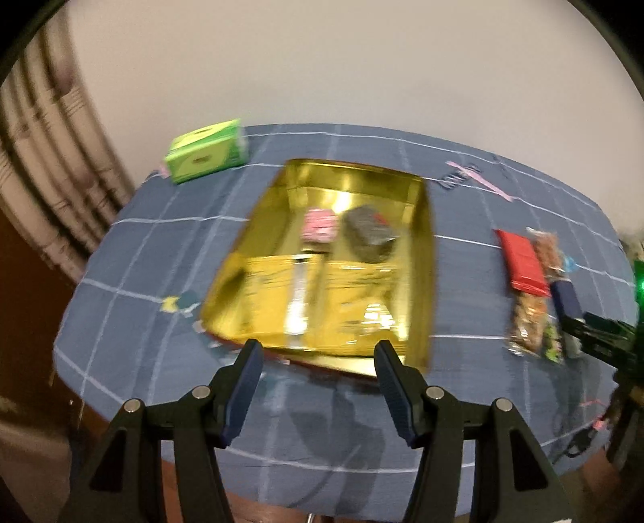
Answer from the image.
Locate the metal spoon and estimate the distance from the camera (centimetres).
Not in the image
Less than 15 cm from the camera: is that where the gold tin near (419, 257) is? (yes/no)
No
